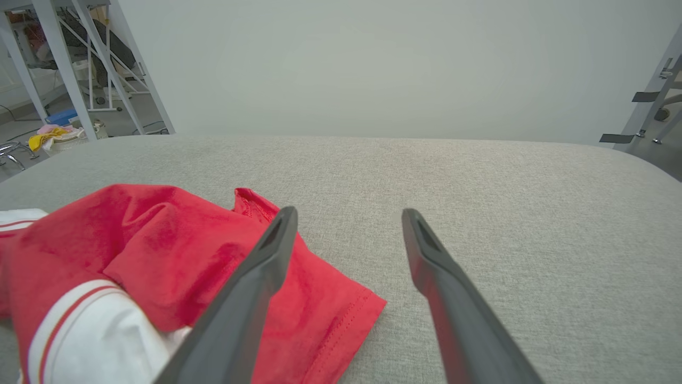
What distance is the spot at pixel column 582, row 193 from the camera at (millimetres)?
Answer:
280 millimetres
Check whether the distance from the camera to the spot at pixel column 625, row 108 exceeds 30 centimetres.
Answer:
Yep
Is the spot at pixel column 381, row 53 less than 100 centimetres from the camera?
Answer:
Yep
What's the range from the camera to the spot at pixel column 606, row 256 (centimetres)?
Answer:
21.2 centimetres
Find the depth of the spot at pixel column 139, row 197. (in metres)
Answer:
0.198 metres
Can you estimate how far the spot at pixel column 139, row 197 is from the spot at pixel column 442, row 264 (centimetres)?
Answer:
22.2 centimetres
